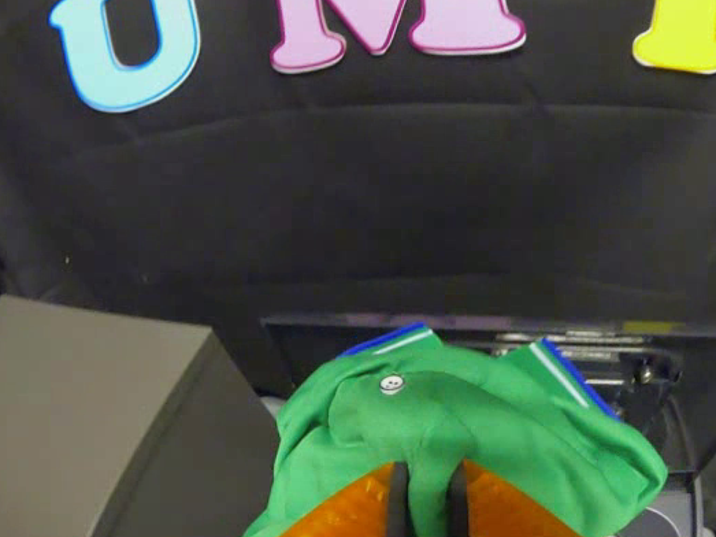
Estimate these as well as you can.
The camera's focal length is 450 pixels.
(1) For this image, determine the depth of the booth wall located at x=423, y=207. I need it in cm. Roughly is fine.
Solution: The camera is 70 centimetres from the booth wall located at x=423, y=207.
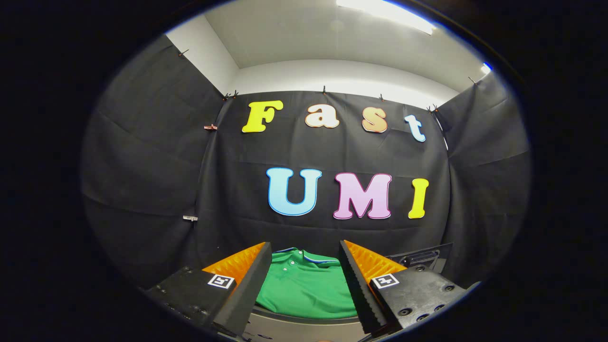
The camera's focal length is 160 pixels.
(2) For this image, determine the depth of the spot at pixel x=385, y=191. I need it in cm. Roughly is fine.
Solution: The camera is 88 centimetres from the spot at pixel x=385, y=191.
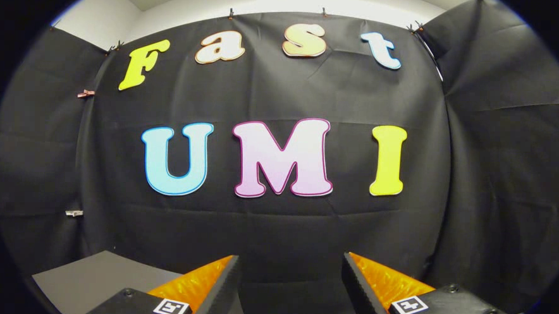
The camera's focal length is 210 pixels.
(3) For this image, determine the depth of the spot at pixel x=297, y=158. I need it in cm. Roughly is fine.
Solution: The camera is 73 centimetres from the spot at pixel x=297, y=158.
